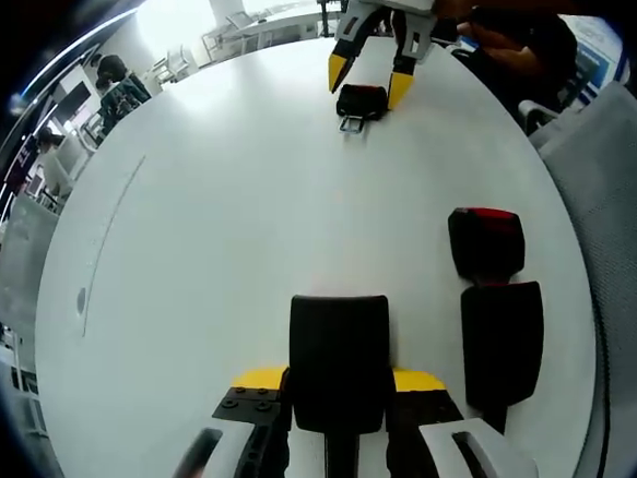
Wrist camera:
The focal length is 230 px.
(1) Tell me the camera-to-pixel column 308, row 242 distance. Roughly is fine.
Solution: Looking through the camera, pixel column 308, row 242 is about 165 millimeters away.
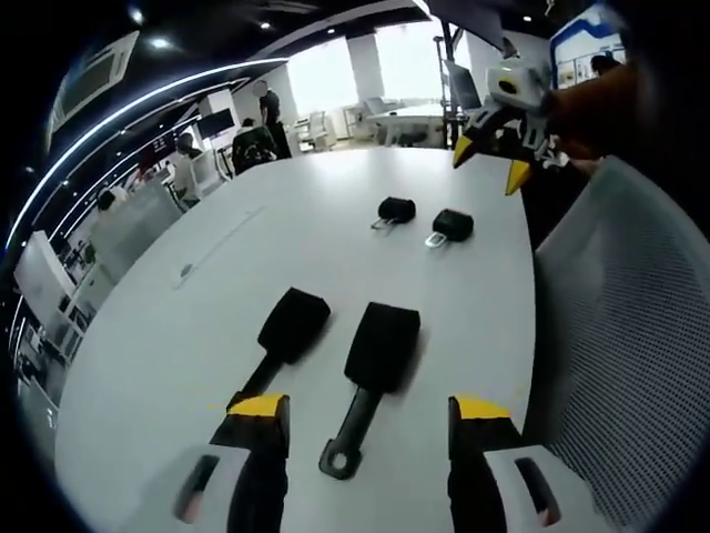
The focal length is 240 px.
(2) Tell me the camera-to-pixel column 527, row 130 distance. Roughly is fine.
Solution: Looking through the camera, pixel column 527, row 130 is about 191 millimeters away.
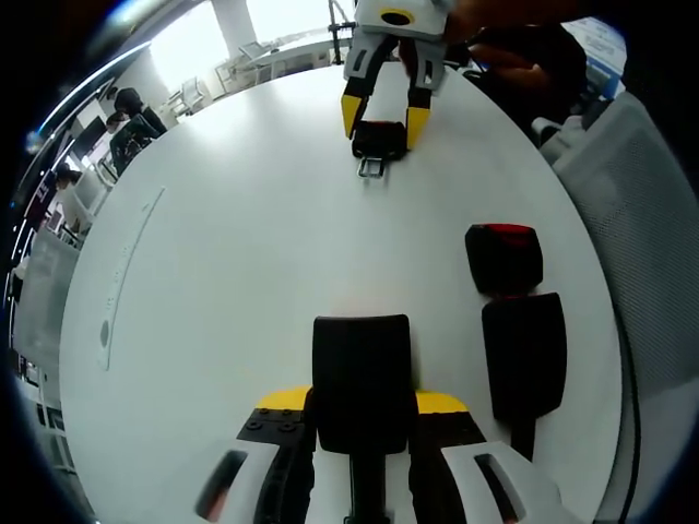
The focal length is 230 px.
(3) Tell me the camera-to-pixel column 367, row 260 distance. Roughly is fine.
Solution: Looking through the camera, pixel column 367, row 260 is about 162 millimeters away.
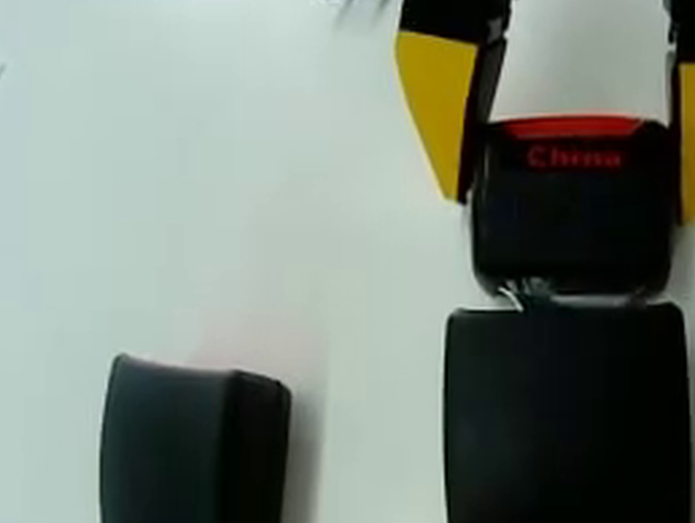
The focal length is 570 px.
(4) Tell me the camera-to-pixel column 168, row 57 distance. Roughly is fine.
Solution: Looking through the camera, pixel column 168, row 57 is about 252 millimeters away.
